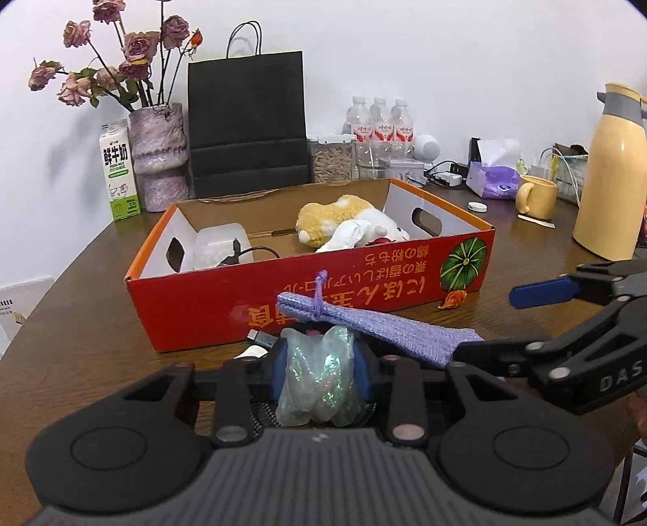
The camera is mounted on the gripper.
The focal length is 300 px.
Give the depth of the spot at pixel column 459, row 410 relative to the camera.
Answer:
7.0 cm
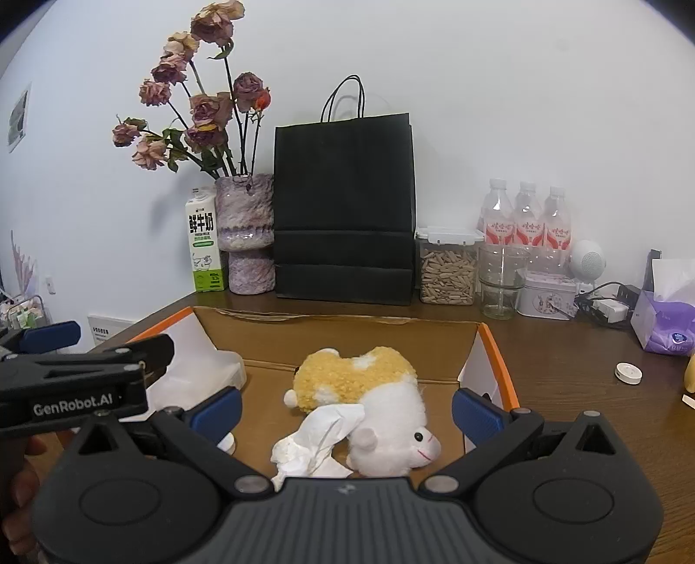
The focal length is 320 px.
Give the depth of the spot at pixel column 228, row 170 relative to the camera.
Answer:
56.1 cm
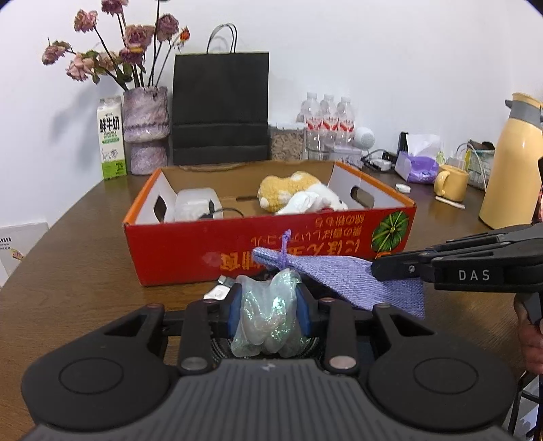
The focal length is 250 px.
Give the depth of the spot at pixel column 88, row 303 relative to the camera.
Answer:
20.6 cm
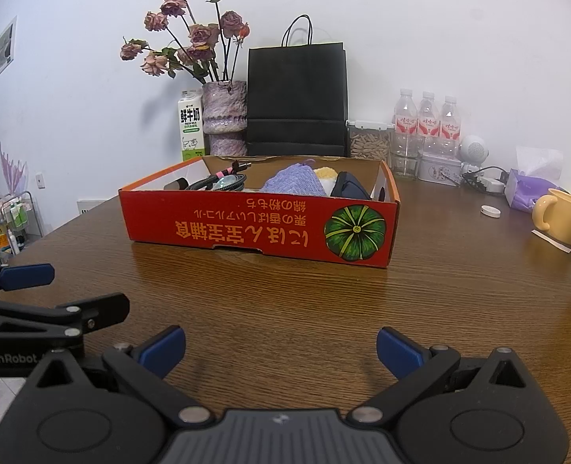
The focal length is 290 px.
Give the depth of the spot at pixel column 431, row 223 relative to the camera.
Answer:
40.6 cm
